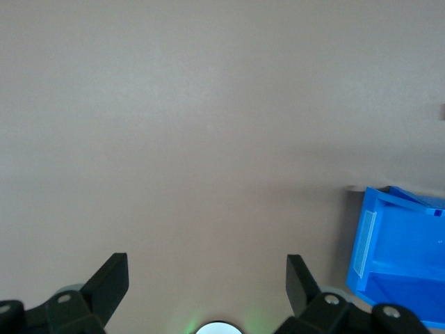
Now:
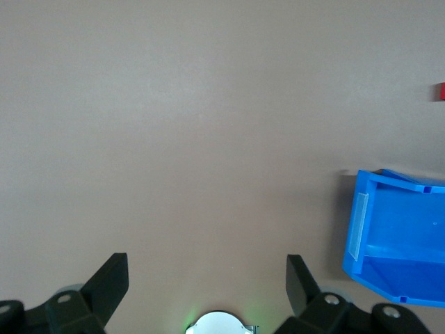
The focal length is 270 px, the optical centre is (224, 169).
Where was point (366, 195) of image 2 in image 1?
[374, 213]
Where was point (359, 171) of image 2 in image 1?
[367, 188]
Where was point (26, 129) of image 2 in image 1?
[29, 132]
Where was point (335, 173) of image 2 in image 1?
[342, 188]
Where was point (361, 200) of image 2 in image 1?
[369, 218]
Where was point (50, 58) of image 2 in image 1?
[56, 61]
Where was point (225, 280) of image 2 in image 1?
[227, 291]
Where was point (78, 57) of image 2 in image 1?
[84, 61]
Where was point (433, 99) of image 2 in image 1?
[444, 118]
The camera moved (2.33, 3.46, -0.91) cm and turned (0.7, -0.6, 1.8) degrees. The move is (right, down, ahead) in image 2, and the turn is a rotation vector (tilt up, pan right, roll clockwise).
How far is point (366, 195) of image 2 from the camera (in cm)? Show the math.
In image 1: (374, 213)
Lens distortion: small
Corrected for the turn = (374, 213) rotated by (-0.7, 0.6, -1.8) degrees = (379, 212)
Parallax in y = 212 - 195 = 17 px
Pixels from centre = 212 - 169 = 43 px
Depth = (focal length · move down - pixels from centre · move ahead) / parallax = (270 · 3.46 - 43 · (-0.91)) / 17 = (934.2 - (-39.13)) / 17 = 973.33 / 17 = 57.3 cm
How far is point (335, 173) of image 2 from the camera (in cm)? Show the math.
In image 1: (342, 188)
Lens distortion: small
Corrected for the turn = (342, 188) rotated by (-0.7, 0.6, -1.8) degrees = (346, 188)
Parallax in y = 188 - 173 = 15 px
Pixels from centre = 188 - 169 = 19 px
Depth = (focal length · move down - pixels from centre · move ahead) / parallax = (270 · 3.46 - 19 · (-0.91)) / 15 = (934.2 - (-17.29)) / 15 = 951.49 / 15 = 63.4 cm
